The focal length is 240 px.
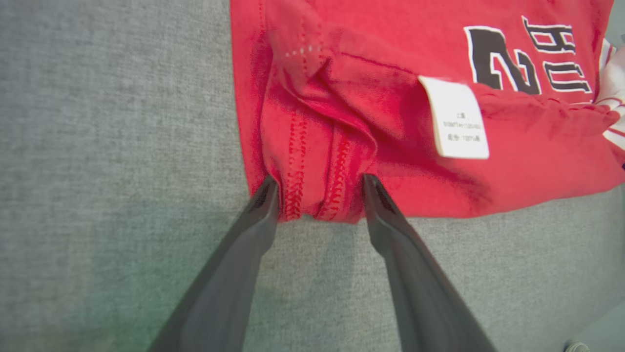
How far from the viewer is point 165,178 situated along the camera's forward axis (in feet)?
0.27

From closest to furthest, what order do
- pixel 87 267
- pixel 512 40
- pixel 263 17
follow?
pixel 87 267 < pixel 263 17 < pixel 512 40

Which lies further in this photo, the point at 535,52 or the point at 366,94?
the point at 535,52

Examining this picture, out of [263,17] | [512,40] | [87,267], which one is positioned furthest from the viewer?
[512,40]

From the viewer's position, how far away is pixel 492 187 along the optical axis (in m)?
0.12

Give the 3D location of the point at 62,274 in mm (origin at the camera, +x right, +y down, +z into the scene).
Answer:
(-79, 34, 70)

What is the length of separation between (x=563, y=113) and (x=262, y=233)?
19.4 cm

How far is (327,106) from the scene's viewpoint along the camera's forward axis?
0.300 feet

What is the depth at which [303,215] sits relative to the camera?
0.10m

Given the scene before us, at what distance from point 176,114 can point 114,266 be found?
0.06 metres

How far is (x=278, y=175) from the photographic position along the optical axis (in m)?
0.09

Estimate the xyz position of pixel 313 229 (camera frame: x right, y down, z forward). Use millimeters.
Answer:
(0, 27, 101)

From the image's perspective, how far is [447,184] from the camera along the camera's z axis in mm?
117

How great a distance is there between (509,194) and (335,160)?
10.1 cm

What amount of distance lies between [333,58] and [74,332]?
0.12 metres

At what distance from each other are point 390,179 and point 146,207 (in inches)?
3.86

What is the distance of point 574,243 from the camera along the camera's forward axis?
7.12 inches

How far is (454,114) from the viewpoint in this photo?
8.5 cm

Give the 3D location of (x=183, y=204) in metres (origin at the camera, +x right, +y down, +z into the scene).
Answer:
(-0.046, 0.014, 0.084)

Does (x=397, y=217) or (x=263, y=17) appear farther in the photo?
(x=263, y=17)

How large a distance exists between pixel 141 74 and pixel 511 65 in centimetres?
21.6

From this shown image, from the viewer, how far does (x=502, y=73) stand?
15.4cm

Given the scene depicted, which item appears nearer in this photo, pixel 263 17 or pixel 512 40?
pixel 263 17
